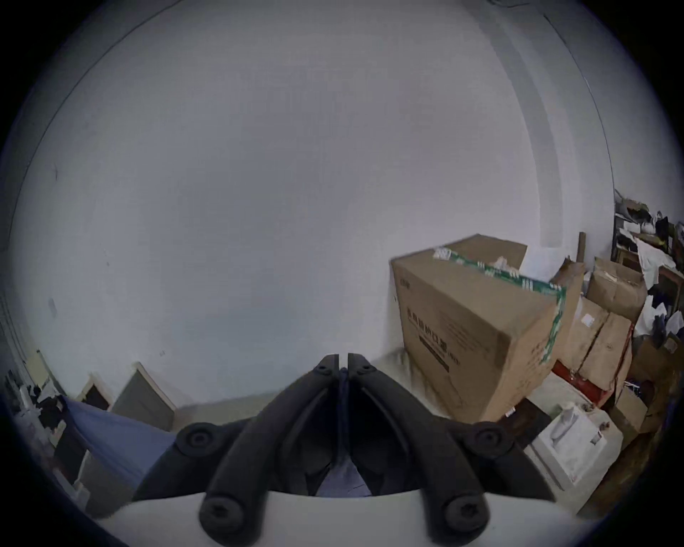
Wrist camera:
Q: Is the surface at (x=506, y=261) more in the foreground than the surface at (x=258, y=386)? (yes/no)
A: yes
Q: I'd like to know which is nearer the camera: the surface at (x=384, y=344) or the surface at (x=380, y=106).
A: It's the surface at (x=380, y=106).
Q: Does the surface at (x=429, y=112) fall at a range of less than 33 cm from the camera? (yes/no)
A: no
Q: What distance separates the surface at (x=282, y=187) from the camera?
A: I'd estimate 66.9 cm.
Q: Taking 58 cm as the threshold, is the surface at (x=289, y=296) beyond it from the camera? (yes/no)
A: yes
